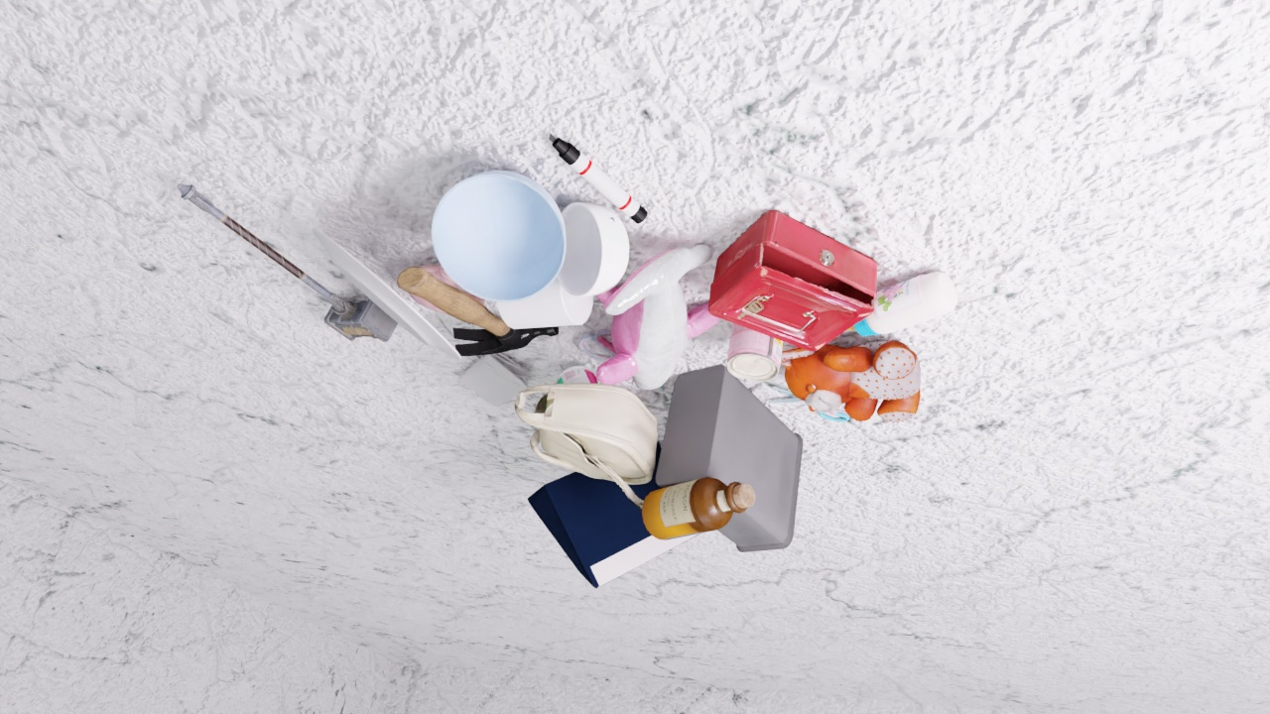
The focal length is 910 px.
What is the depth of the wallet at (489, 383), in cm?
140.0
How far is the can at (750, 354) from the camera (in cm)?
114.7
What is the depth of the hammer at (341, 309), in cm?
119.8
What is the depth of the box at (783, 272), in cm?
103.4
